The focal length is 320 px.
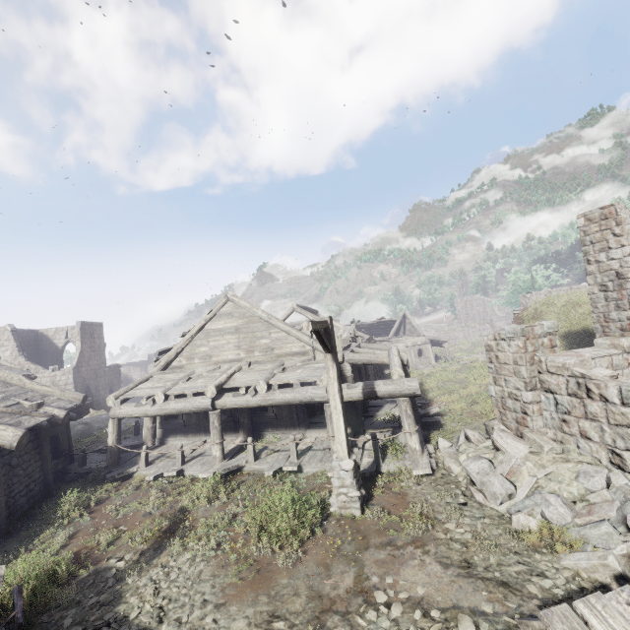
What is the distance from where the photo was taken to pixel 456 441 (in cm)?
1065

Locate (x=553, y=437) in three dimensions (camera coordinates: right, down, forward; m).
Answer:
(6.10, 3.13, 8.05)

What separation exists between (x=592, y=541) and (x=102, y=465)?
1457 centimetres

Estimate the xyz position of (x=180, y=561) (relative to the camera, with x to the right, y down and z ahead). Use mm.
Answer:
(-2871, 5269, 6730)

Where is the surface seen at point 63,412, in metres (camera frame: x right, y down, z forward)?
(-9.21, 3.59, 11.53)

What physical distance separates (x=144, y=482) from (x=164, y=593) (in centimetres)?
608

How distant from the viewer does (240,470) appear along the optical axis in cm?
1074

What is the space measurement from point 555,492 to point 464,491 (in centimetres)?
195

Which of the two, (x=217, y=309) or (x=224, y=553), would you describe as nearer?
(x=224, y=553)

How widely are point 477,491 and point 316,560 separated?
13.3ft

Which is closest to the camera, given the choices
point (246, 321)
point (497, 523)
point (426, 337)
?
point (497, 523)

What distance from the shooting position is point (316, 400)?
10.4 m

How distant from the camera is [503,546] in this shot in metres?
5.96

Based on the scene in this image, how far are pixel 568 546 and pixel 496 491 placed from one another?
4.97 feet

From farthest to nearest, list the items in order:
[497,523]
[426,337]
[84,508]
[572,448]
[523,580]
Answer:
1. [426,337]
2. [84,508]
3. [572,448]
4. [497,523]
5. [523,580]

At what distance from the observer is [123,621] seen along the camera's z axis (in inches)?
212

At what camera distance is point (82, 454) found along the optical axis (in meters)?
12.3

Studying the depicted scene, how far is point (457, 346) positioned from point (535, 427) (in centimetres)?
3844

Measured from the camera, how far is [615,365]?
9508mm

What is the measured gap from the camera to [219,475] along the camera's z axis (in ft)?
31.6

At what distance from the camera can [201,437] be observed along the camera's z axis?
13.5 meters

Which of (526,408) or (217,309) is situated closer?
(526,408)

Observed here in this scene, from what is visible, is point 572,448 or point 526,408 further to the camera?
point 526,408
